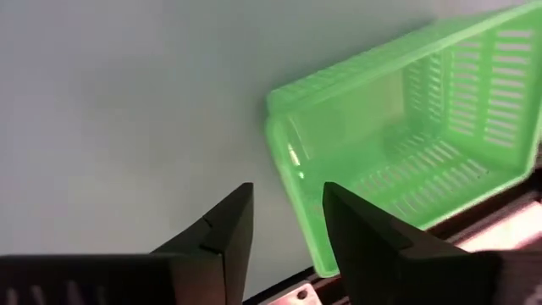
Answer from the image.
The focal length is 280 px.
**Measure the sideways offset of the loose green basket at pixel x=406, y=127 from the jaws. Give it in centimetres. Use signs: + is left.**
-9

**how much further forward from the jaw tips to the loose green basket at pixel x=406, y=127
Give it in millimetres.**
94

